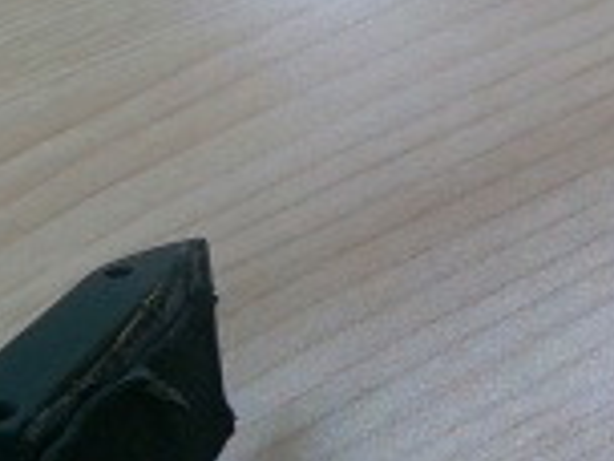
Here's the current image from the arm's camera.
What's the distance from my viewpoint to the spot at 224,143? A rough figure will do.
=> 141 mm
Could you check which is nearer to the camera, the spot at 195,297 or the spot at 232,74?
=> the spot at 195,297
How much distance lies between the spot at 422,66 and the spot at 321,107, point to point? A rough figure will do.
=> 17 mm
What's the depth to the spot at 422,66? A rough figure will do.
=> 141 mm
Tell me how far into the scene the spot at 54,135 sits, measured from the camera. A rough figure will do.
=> 149 mm
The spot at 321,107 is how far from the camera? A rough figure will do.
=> 141 mm
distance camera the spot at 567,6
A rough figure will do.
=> 142 mm
